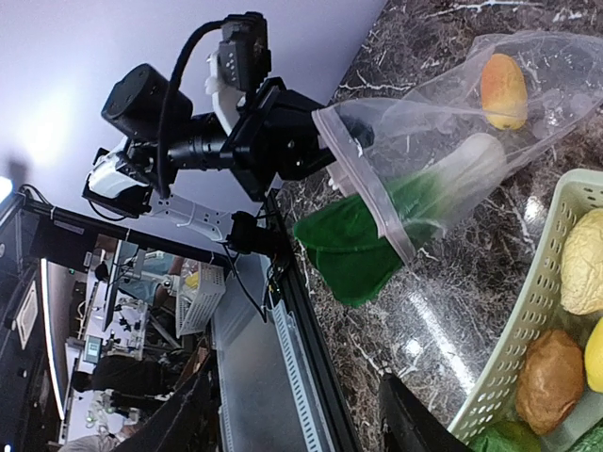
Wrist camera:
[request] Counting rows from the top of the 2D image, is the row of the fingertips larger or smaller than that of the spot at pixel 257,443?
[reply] smaller
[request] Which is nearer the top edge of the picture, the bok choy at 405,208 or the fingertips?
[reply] the bok choy at 405,208
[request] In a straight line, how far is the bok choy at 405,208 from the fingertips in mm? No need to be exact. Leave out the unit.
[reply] 143
